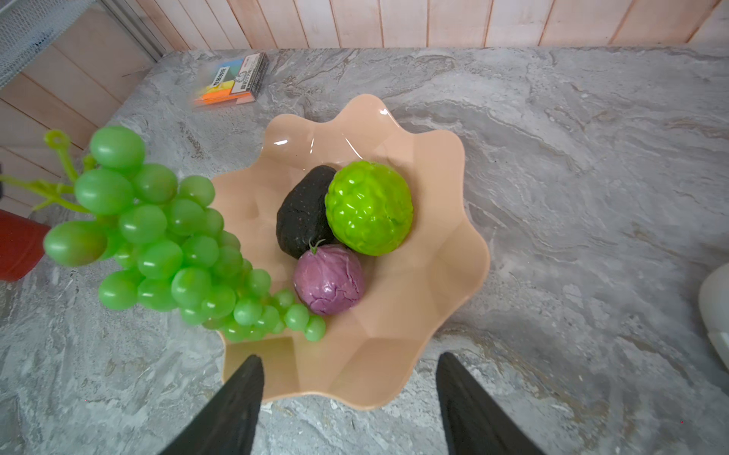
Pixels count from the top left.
Input: Which is further into the scene, point (84, 129) or point (551, 38)?
Output: point (84, 129)
Input: Which is further into the scene, point (395, 93) or point (486, 216)?
Output: point (395, 93)
Input: Which is further into the scene, point (549, 36) or point (325, 171)?
Output: point (549, 36)
Input: how far is it point (546, 365) to point (551, 38)
Output: 35.2 cm
Input: Tell me the distance from the camera to point (546, 365).
Output: 18.5 cm
Input: Measure point (395, 93) to point (84, 129), straight line.
Output: 64.9 cm
Input: What's the as-the-crow-flies distance from point (325, 171) to point (549, 36)?
Output: 32.4 cm
